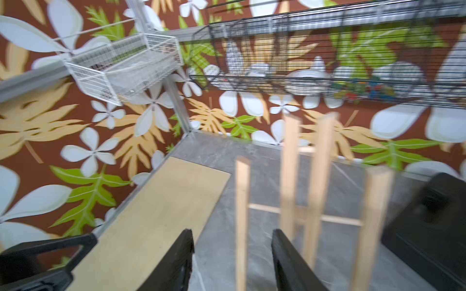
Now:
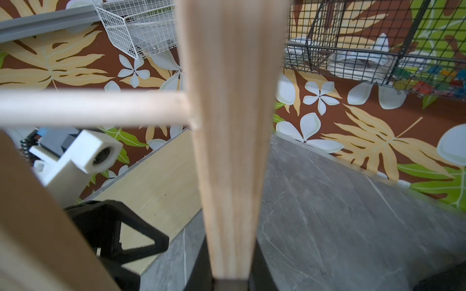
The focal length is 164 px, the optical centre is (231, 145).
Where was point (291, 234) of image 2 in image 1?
hidden
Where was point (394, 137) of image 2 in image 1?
[343, 127]
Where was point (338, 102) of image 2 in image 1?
[297, 108]
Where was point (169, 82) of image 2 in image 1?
[144, 116]
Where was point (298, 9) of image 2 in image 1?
[253, 44]
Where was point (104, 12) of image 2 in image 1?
[76, 67]
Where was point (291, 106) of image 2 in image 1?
[261, 117]
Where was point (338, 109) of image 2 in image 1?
[299, 113]
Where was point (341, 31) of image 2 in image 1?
[288, 57]
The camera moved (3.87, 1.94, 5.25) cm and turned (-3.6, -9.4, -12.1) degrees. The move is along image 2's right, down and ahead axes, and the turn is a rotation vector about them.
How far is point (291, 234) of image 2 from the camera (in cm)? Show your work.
In image 1: hidden, so can't triangulate
Depth ~ 37.3 cm
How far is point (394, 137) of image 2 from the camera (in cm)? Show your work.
In image 1: (343, 127)
Lens distortion: small
With the camera's turn undone = (343, 127) rotated by (3.6, 9.4, 12.1) degrees = (391, 144)
Disparity in y = 144 - 137 = 7 px, too small to triangulate
Depth ~ 39.2 cm
